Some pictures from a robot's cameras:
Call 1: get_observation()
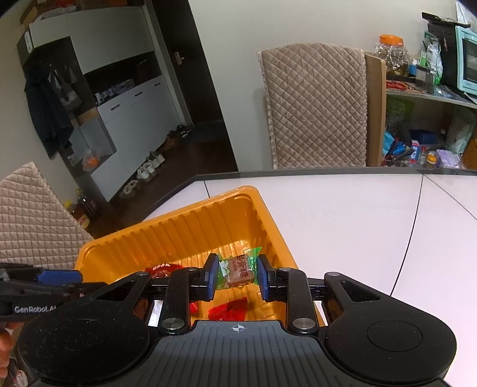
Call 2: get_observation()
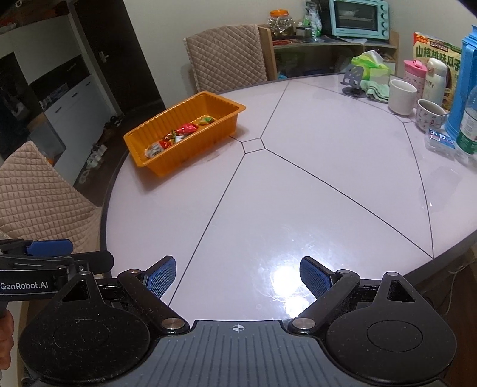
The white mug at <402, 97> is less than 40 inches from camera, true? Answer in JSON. {"answer": true}
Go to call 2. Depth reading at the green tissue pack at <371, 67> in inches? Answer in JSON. {"answer_in": 21.4}
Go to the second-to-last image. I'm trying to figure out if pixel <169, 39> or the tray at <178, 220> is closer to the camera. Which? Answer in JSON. {"answer": "tray at <178, 220>"}
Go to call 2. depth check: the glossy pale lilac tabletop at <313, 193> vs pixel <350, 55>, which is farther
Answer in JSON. {"answer": "pixel <350, 55>"}
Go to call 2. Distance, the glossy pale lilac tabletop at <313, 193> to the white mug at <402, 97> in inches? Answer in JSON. {"answer_in": 16.5}
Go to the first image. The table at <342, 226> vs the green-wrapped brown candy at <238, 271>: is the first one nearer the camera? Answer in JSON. {"answer": false}
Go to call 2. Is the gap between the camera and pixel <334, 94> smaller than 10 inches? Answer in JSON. {"answer": false}
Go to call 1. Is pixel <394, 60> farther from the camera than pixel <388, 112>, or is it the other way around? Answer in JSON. {"answer": "pixel <388, 112>"}
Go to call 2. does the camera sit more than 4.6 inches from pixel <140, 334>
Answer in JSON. {"answer": false}
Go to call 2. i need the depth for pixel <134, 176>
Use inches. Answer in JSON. {"answer_in": 20.3}
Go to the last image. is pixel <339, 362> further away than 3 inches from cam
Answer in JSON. {"answer": false}
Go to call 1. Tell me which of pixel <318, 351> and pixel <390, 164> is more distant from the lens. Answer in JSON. {"answer": "pixel <390, 164>"}
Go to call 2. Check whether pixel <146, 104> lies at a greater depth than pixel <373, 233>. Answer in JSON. {"answer": true}
